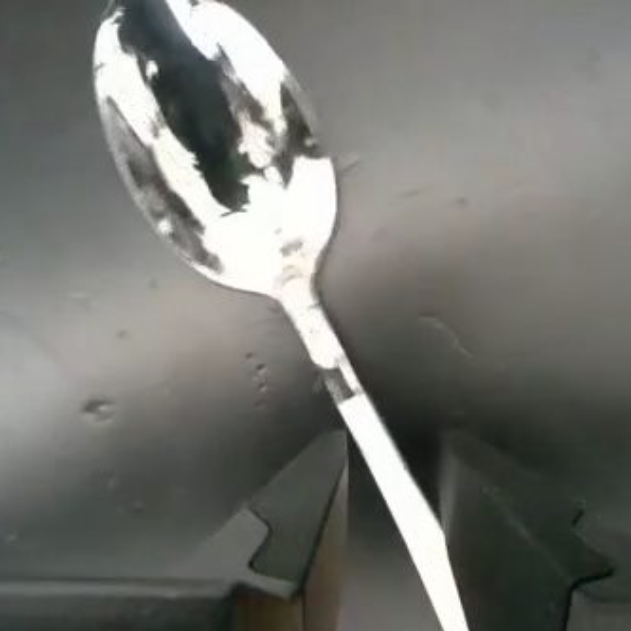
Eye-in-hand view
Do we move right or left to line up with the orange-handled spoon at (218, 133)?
left

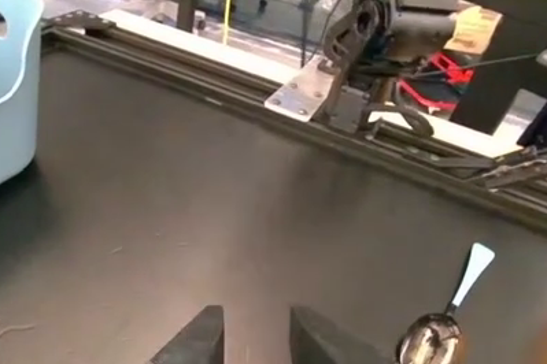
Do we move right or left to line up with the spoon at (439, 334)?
right

